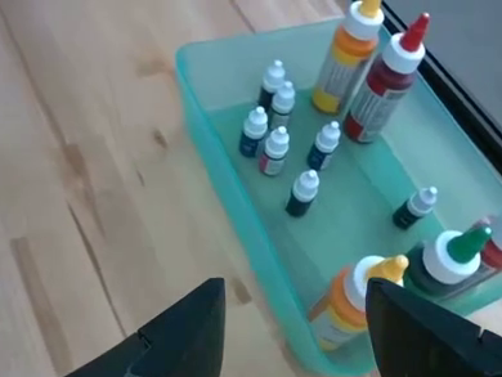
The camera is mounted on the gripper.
<question>how far forward along the gripper's axis is the green tray located at x=424, y=155 relative to the finger tips
A rough figure will do. Tell me briefly.</question>
<answer>Around 29 cm to go.</answer>
<question>how far are the fingertips from the orange bottle located at x=337, y=313? A rough figure will do. Answer in a sentence.</question>
<answer>The orange bottle located at x=337, y=313 is 12 cm away.</answer>
<question>I need to line up with the green tray located at x=424, y=155. How far sideways? A rough figure will do. Answer in a sentence.</question>
<answer>I'd say 13 cm right.</answer>
<question>Sideways, where's the red bottle located at x=391, y=75 compared to the fingertips? A rough figure will do. Tell me briefly.</question>
<answer>Should be 8 cm right.</answer>
<question>Along the gripper's forward direction, how far do the fingertips have left to the small bottle located at x=255, y=128? A rough figure will do. Tell me briefly.</question>
<answer>23 cm more.</answer>
<question>How far must the arm move sideways so the gripper is aligned with the small bottle located at x=255, y=128? A rough figure will do. Tell me briefly.</question>
<answer>Close to 2 cm left.</answer>
<question>Going 10 cm along the direction the fingers point: short of the red bottle located at x=391, y=75 still? True or false?</question>
<answer>true</answer>
<question>Using the camera on the wrist, should the hand be nudged up or down to point right at the red bottle located at x=391, y=75? Answer in a sentence.</question>
<answer>It has to go up to point at the red bottle located at x=391, y=75.</answer>
